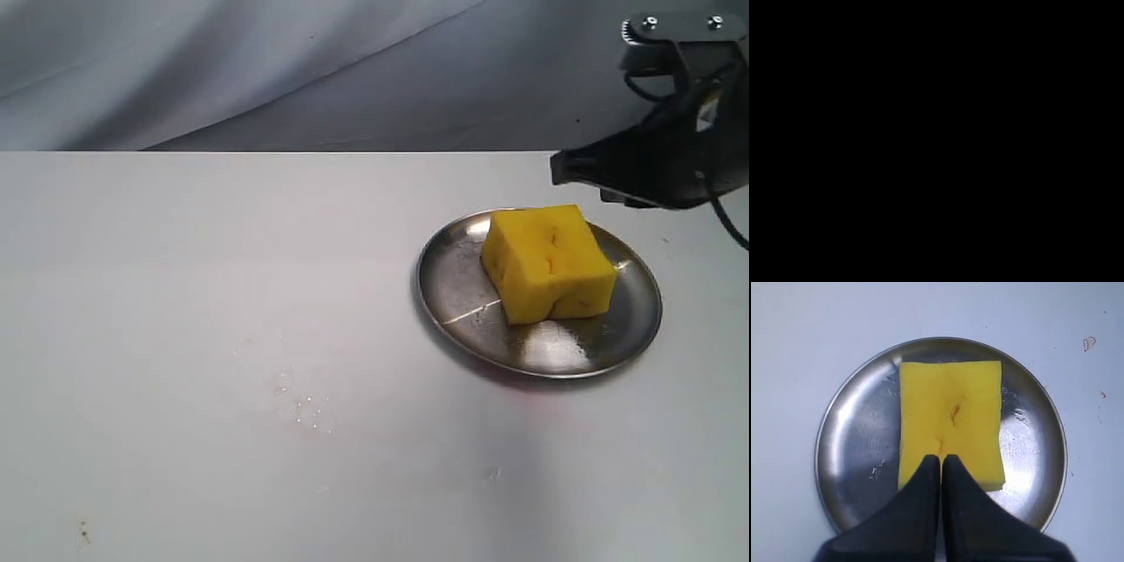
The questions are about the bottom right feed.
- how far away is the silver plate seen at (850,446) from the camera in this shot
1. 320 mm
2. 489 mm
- 1.
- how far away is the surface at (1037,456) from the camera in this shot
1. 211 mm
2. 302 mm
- 2.
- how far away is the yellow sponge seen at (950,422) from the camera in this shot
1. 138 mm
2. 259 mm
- 2.
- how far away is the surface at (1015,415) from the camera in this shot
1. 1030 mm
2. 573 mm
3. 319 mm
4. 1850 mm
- 3.
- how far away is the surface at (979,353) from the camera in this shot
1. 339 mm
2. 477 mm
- 1.
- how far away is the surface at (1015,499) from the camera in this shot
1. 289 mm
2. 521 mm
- 1.
